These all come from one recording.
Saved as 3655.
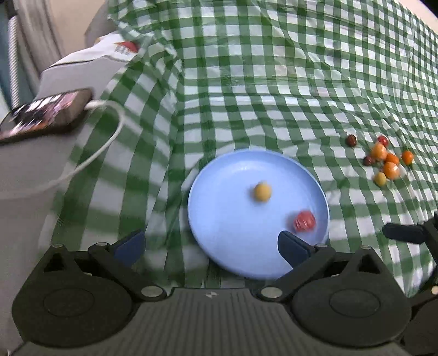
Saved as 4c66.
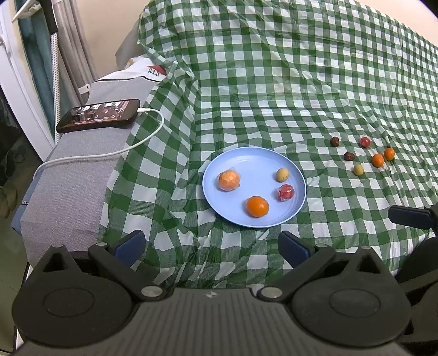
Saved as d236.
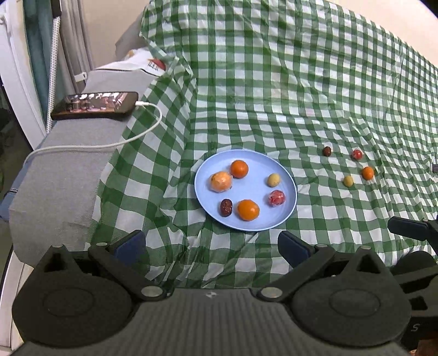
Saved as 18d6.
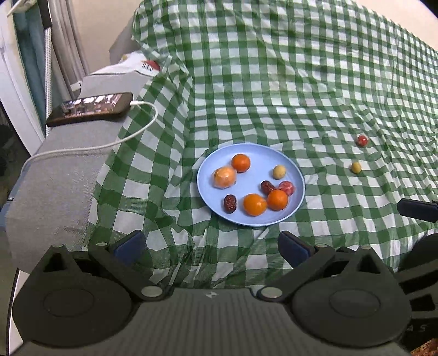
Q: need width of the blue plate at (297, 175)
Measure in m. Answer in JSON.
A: {"result_m": 0.201}
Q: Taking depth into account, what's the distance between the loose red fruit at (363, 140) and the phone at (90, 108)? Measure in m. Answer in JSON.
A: {"result_m": 0.657}
